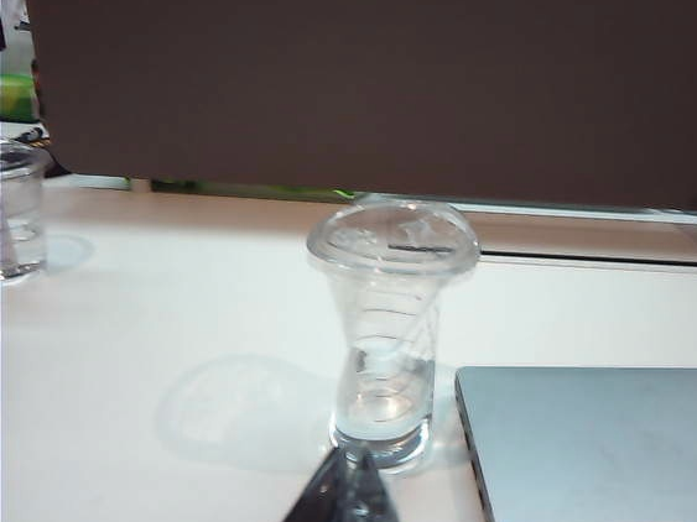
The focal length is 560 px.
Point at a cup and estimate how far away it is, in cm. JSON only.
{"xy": [22, 162], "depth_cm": 47.4}
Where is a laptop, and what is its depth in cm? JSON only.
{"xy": [587, 453], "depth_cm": 33.0}
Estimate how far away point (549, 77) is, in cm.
66.5
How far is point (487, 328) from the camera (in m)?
0.487
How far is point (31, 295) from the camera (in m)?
0.483
